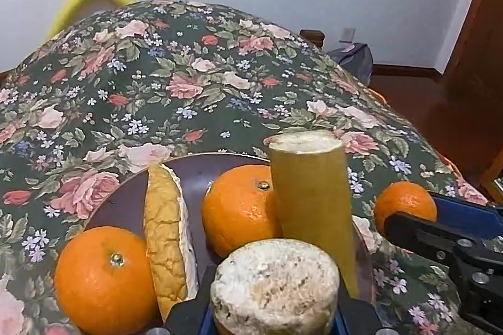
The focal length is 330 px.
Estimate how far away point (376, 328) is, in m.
0.08
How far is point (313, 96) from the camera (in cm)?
39.5
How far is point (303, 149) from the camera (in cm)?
14.1
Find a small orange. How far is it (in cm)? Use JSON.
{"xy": [404, 202], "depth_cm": 16.5}
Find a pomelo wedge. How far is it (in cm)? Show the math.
Position in the image: (167, 242)
Edge pixels: (145, 244), (191, 237)
Apparent size = √((191 − 145)² + (244 − 237)²) = 47 px
Real size ≈ 2.4 cm
Distance = focal length × real size / apparent size = 330 × 2.4 / 47 = 16.9 cm
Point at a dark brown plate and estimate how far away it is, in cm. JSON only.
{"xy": [125, 194], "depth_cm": 21.5}
